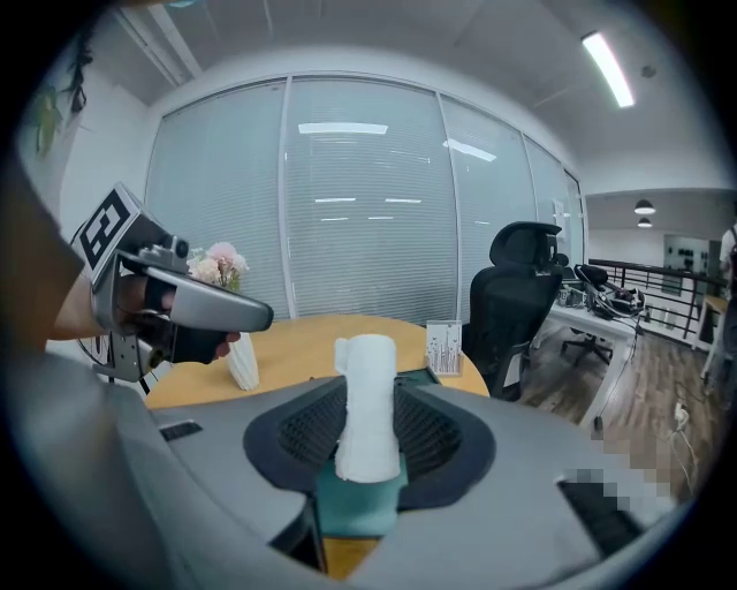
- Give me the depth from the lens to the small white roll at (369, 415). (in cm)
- It's about 9.6 cm away.
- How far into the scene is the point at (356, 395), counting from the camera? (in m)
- Its depth is about 0.101 m.
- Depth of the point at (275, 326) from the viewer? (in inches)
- 33.3 in.
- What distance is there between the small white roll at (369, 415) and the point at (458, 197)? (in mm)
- About 1395 mm, straight-line.
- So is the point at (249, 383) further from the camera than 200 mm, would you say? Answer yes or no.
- Yes.
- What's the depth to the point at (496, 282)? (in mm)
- Depth: 505 mm.
